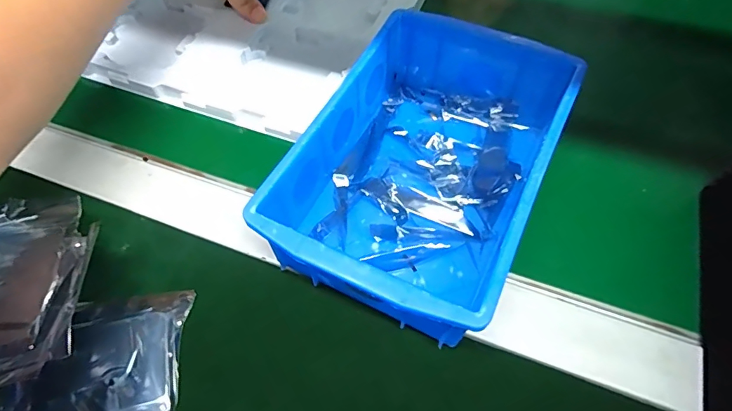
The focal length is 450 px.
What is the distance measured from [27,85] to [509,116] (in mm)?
301

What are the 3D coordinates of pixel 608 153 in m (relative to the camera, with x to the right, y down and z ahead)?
(0.171, -0.037, 0.330)

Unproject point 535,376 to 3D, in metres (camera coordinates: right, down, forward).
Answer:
(0.093, 0.094, 0.252)

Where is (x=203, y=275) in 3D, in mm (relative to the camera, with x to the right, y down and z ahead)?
(-104, 45, 282)

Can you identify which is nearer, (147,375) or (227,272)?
(147,375)

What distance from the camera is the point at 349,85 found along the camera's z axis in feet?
0.922

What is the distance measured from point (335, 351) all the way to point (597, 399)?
142mm

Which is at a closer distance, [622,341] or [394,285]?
[394,285]

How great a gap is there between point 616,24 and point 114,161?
431mm

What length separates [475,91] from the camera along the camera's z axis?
13.49 inches

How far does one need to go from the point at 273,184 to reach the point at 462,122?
0.163 metres

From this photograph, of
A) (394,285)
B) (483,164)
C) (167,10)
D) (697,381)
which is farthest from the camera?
(167,10)

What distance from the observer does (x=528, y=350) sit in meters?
0.257

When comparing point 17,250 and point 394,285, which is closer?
point 394,285

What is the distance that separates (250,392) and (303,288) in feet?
0.213

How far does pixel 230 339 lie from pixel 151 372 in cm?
4.7

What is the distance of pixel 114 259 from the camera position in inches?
11.32

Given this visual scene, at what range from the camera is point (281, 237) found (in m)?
0.224

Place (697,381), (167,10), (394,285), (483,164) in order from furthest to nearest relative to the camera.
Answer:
(167,10) → (483,164) → (697,381) → (394,285)

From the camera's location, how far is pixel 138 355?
254 mm

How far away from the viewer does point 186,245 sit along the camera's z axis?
0.293 meters

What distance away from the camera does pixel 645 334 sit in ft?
0.860

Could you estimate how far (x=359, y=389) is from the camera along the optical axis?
24.5 centimetres
